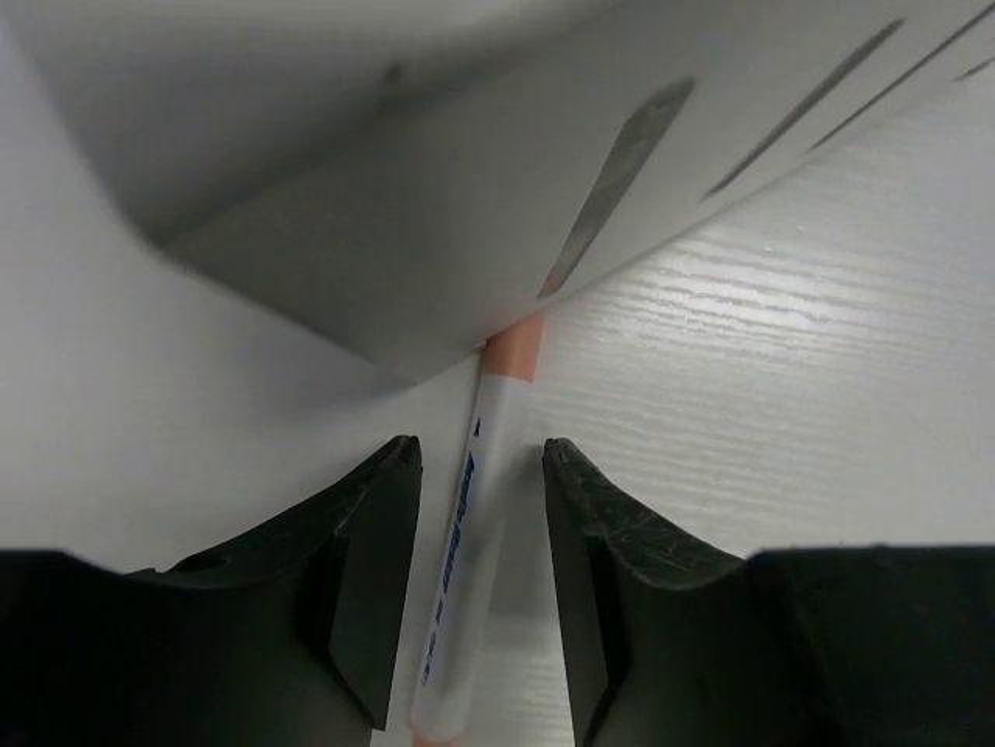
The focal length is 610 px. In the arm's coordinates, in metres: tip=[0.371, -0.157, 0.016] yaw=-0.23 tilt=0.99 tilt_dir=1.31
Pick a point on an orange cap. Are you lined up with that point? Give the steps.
Orange cap: at (513, 349)
Going straight down, the gripper lands at: (478, 448)
Error right in the picture ≈ 0.009 m
Error up in the picture ≈ 0.024 m
Picture right, in the arm's axes = (cos(yaw), sin(yaw)) = (cos(-0.23), sin(-0.23)) = (0.974, -0.228)
Picture up, in the arm's axes = (-sin(yaw), cos(yaw)) = (0.228, 0.974)
Move = error right × picture right + error up × picture up = 0.009 × (0.974, -0.228) + 0.024 × (0.228, 0.974) = (0.014, 0.021) m
New position = tip + move = (0.371, -0.157) + (0.014, 0.021) = (0.385, -0.136) m
Distance to move = √(0.014² + 0.021²) = 0.025 m
Lined up (within 0.02 m)? 0.025 ≥ 0.02, so no
